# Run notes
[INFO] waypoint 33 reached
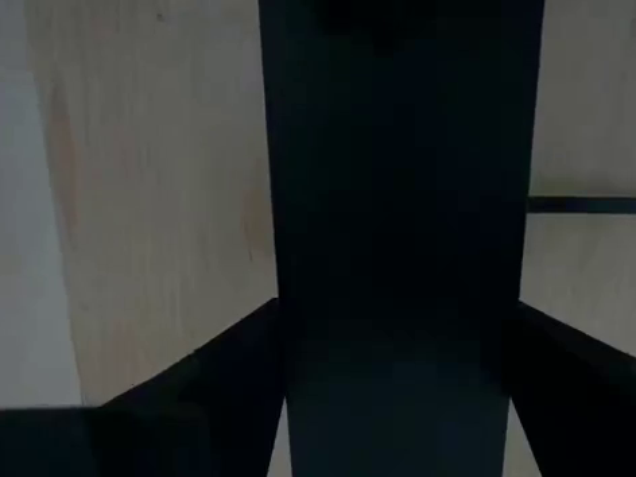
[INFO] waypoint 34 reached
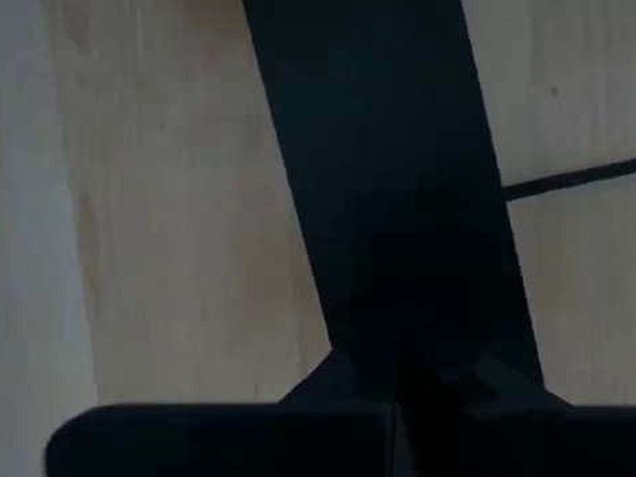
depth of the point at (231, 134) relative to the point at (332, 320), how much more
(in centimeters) approx. 5.3 cm
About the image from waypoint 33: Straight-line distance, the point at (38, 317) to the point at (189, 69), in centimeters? approx. 11.2 cm
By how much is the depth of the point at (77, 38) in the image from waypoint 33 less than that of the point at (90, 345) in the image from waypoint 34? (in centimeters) 3.0 cm
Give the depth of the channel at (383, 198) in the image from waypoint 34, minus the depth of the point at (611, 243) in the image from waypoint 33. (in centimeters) -4.6 cm
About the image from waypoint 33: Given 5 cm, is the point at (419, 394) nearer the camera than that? no
